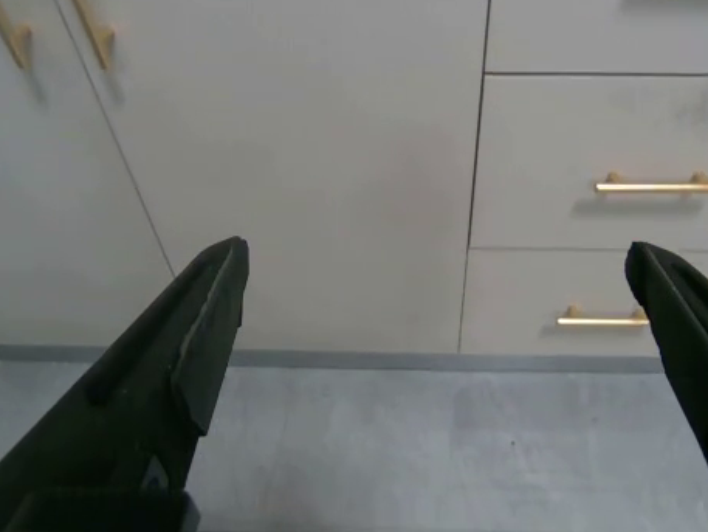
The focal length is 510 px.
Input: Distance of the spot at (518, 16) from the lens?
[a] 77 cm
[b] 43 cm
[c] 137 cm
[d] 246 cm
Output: b
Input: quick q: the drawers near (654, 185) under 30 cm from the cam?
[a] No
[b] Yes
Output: a
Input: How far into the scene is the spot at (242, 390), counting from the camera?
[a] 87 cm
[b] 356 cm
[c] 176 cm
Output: a
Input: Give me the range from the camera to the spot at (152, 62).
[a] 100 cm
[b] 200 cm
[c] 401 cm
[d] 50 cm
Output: d
